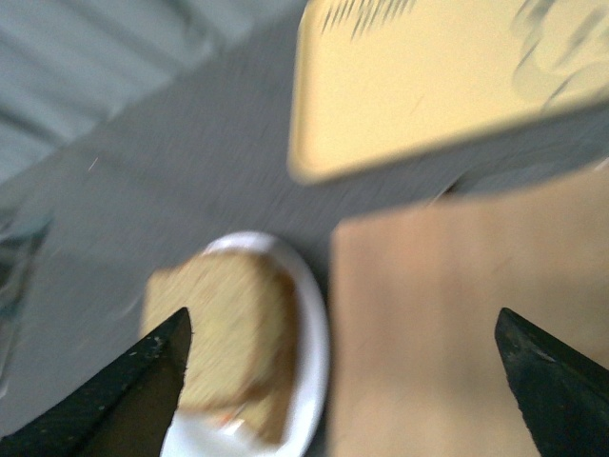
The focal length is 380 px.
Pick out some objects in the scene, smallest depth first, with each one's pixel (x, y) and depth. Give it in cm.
- wooden cutting board: [418, 293], 22.0 cm
- bread slice: [266, 417], 23.0 cm
- bread slice: [234, 301], 24.7 cm
- white plate: [187, 435], 29.9 cm
- yellow tray: [377, 82], 31.3 cm

